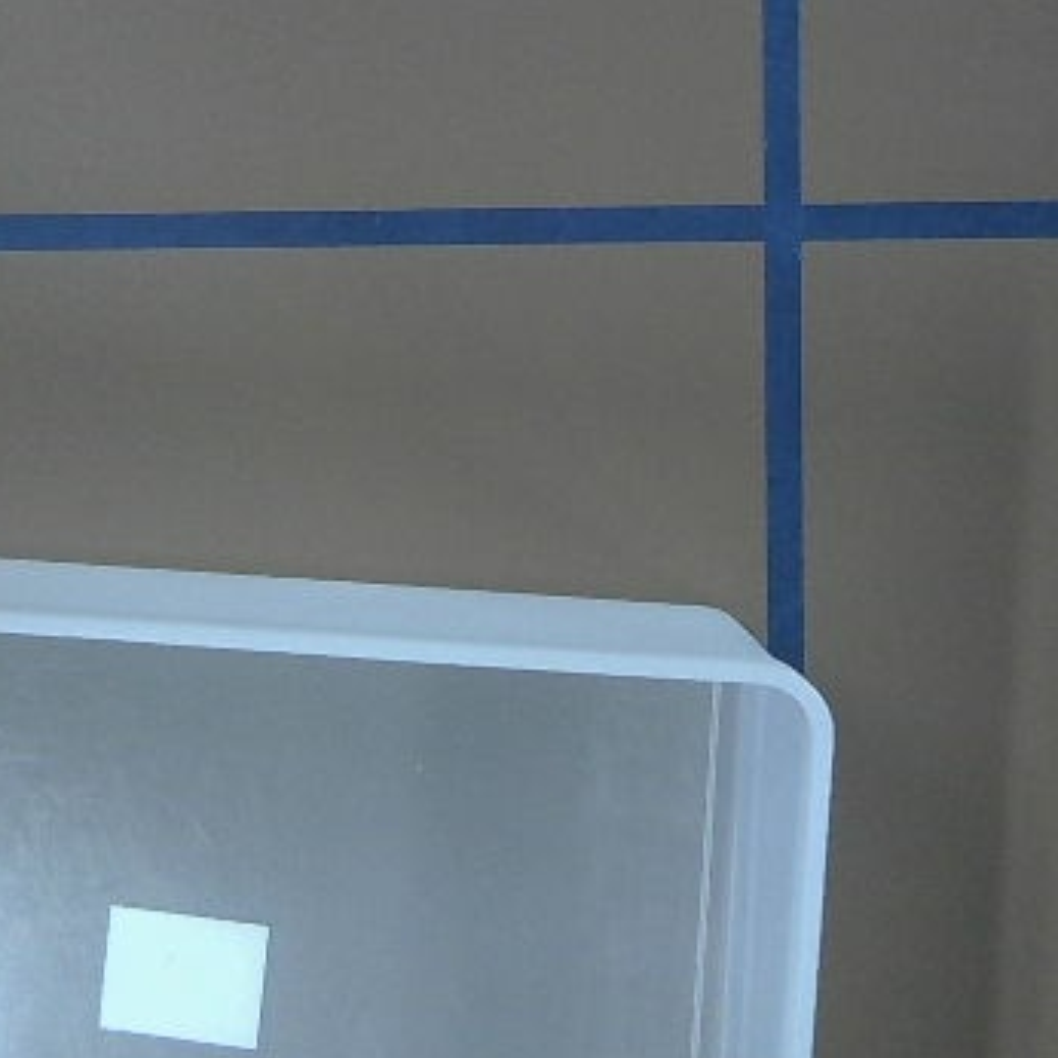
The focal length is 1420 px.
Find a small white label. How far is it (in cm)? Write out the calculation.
Location: (181, 970)
Edges: (105, 967), (263, 988)
Span in the image = √((263 − 105)² + (988 − 967)²) = 159 px
Physical span ≈ 4.5 cm
Distance from the camera = focal length × physical span / span in the image = 1420 × 4.5 / 159 = 40.2 cm
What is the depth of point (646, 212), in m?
0.39
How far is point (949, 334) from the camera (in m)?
0.38
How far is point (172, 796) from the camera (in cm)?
39.7
